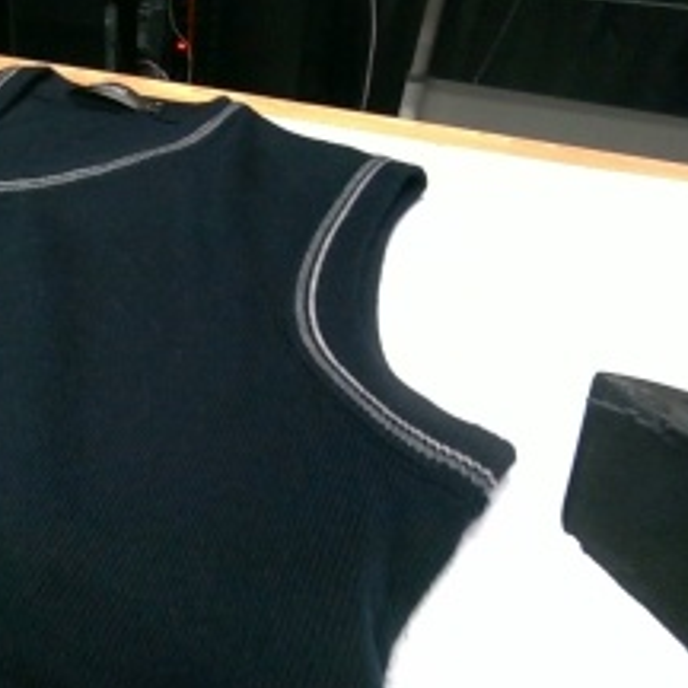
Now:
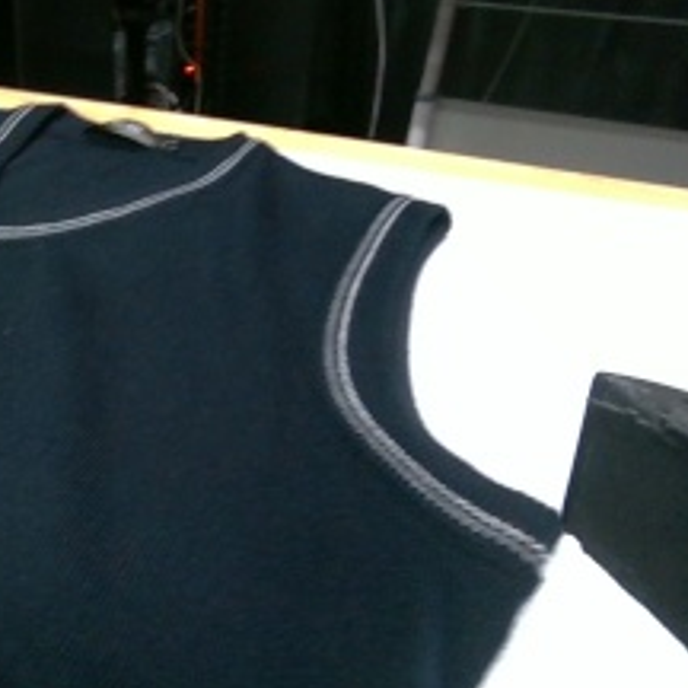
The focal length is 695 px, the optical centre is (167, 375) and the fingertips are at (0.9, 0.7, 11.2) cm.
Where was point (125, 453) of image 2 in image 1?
[98, 388]
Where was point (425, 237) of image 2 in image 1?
[399, 195]
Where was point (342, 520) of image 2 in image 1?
[303, 447]
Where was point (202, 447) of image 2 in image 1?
[172, 383]
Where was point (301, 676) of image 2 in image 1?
[254, 579]
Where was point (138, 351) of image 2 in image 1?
[114, 297]
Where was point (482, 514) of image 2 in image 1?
[436, 443]
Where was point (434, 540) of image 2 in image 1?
[388, 463]
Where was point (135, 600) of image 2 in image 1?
[102, 517]
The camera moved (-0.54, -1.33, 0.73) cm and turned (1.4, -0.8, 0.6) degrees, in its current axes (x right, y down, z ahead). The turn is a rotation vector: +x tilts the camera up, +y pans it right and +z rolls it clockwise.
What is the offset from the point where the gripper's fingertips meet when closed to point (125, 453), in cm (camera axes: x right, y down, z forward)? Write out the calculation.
In image 1: (98, 388)
Lens distortion: small
With the camera's turn undone = (98, 388) rotated by (-1.4, 0.8, -0.6) degrees = (108, 406)
Parallax in y = 406 - 453 = -47 px
Pixels from centre = 406 - 375 = 31 px
Depth = (focal length · move down - pixels from centre · move ahead) / parallax = (695 · (-1.33) - 31 · 0.73) / (-47) = (-924.35 - 22.63) / (-47) = -946.98 / (-47) = 20.1 cm
Right of the camera = (x - centre x) · depth / focal length = (125 - 167) · 20.1 / 695 = -1.2 cm
Down from the camera = (y - centre y) · depth / focal length = (453 - 375) · 20.1 / 695 = 2.3 cm
From the fingertips = (right, down, depth) - fingertips = (-1.2, 2.3, 20.1) - (0.9, 0.7, 11.2) = (-2.1, 1.6, 8.9) cm
Between the fingers? no
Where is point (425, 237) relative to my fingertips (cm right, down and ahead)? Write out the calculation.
In image 1: (399, 195)
Lens distortion: small
With the camera's turn undone = (399, 195) rotated by (-1.4, 0.8, -0.6) degrees = (407, 210)
Parallax in y = 210 - 237 = -27 px
Pixels from centre = 210 - 375 = -165 px
Depth = (focal length · move down - pixels from centre · move ahead) / parallax = (695 · (-1.33) - (-165) · 0.73) / (-27) = (-924.35 - (-120.45)) / (-27) = -803.9 / (-27) = 29.8 cm
Right of the camera = (x - centre x) · depth / focal length = (425 - 167) · 29.8 / 695 = 11.1 cm
Down from the camera = (y - centre y) · depth / focal length = (237 - 375) · 29.8 / 695 = -5.9 cm
From the fingertips = (right, down, depth) - fingertips = (11.1, -5.9, 29.8) - (0.9, 0.7, 11.2) = (10.2, -6.6, 18.6) cm
Between the fingers? no
